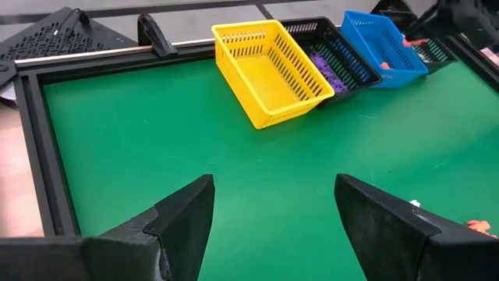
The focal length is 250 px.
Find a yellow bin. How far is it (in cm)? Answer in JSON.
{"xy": [279, 85], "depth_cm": 37.4}
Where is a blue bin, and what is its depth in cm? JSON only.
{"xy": [368, 30], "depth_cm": 48.4}
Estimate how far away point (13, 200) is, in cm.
21.6
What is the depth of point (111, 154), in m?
0.260
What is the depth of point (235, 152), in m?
0.303
